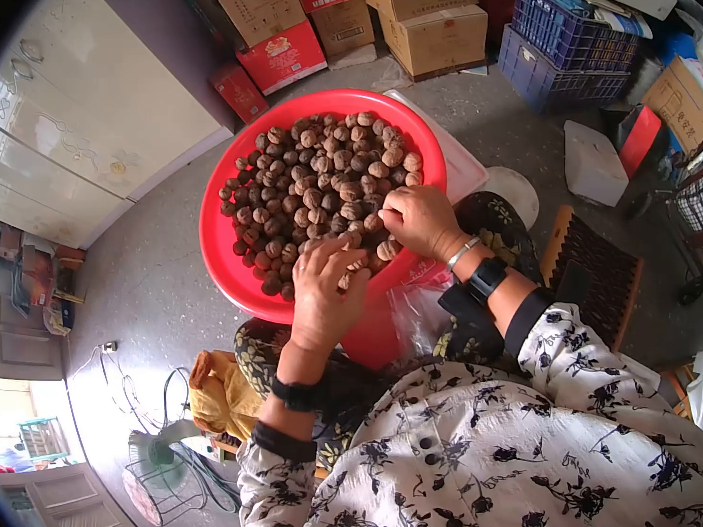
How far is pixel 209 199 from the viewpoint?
565 millimetres

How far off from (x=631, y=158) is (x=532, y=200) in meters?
0.56

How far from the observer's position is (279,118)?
600mm

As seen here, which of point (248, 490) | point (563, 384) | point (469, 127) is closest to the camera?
point (563, 384)

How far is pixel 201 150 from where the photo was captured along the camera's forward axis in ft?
4.17

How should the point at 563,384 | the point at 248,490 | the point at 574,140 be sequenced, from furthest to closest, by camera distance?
the point at 574,140 > the point at 248,490 > the point at 563,384

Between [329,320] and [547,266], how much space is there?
0.48m

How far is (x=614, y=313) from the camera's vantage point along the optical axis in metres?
0.45

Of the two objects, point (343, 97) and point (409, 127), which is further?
point (343, 97)

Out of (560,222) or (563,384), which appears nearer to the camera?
(563,384)

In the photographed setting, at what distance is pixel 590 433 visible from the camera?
145 mm

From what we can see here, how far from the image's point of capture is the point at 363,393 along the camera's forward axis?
0.45 m

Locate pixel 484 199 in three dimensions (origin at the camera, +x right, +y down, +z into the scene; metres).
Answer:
(0.212, -0.106, 0.428)

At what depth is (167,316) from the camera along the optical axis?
1152mm

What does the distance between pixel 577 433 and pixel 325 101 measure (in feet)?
2.35

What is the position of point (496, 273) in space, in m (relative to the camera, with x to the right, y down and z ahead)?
(0.180, 0.011, 0.331)

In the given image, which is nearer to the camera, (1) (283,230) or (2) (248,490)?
(2) (248,490)

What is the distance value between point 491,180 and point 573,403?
0.68 meters

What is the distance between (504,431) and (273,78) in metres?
1.48

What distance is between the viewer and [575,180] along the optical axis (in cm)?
74.1

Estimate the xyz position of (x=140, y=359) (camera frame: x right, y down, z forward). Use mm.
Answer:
(-1135, 479, 1178)

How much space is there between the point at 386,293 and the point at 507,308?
24.7cm

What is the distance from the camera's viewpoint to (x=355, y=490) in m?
0.22
